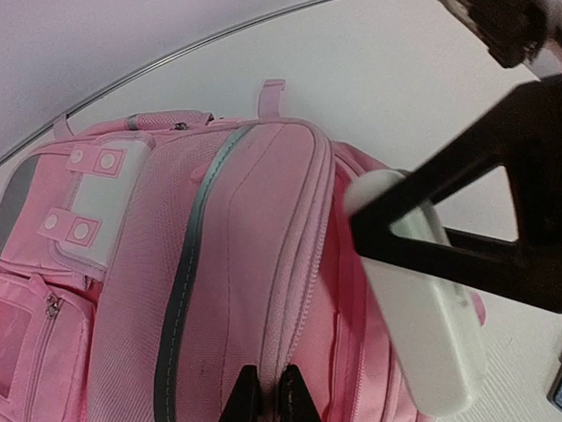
The camera depth at the spot at <422, 65> is 41 cm.
The camera sees the spot at <51, 105> at a depth of 42 cm.
Comparing the spot at <247, 174> with the spot at <313, 17>, the object at greater depth is the spot at <313, 17>.
The spot at <296, 68> is at a depth of 42 cm.
The camera depth at the spot at <210, 195> is 15 cm.
The image puts the spot at <545, 140> at a depth of 6 cm.
